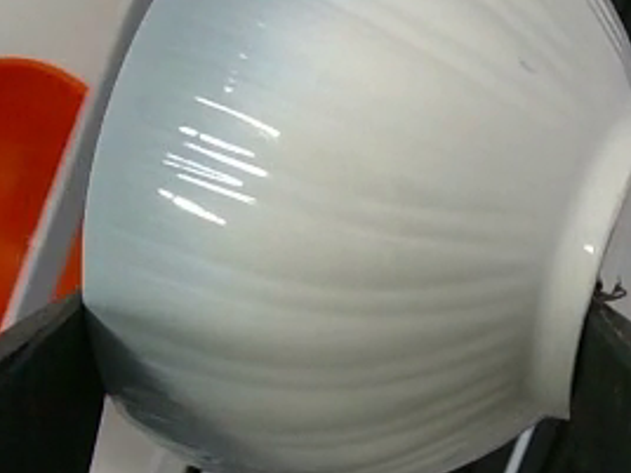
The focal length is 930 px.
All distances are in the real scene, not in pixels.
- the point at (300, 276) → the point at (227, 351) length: 1.5 centimeters
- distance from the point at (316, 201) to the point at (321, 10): 2.6 centimeters
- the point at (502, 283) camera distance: 12.4 centimeters
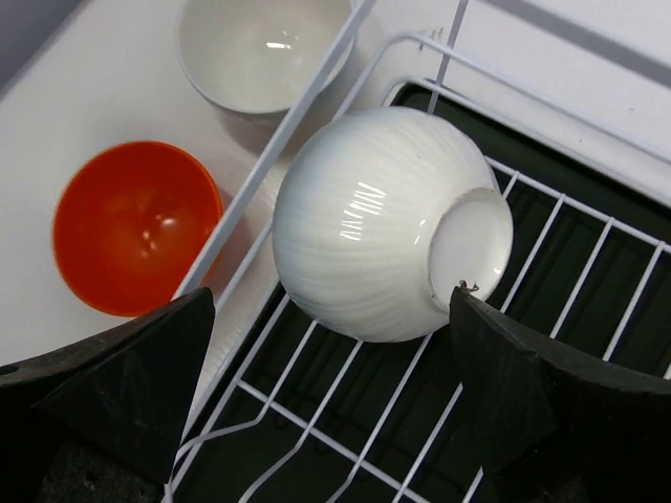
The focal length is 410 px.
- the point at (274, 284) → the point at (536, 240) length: 16.4 centimeters
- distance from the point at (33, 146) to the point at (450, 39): 33.7 centimeters
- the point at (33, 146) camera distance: 33.5 centimeters
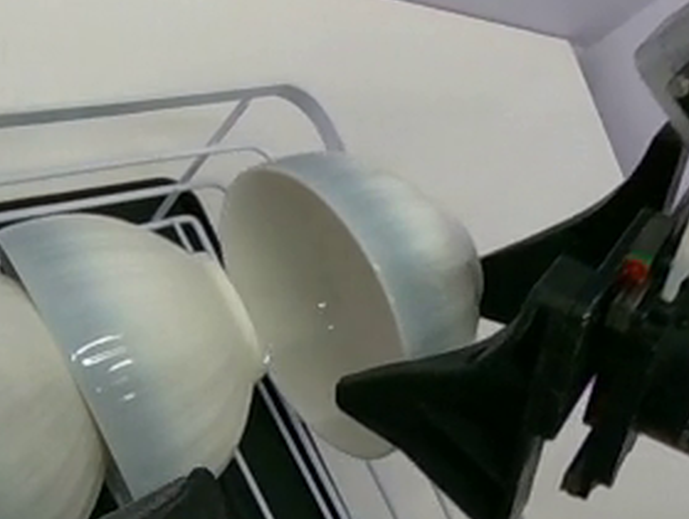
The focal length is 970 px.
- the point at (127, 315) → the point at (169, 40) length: 32.8 centimeters
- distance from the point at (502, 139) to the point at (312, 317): 48.8 centimeters
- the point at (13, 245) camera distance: 33.8 centimeters
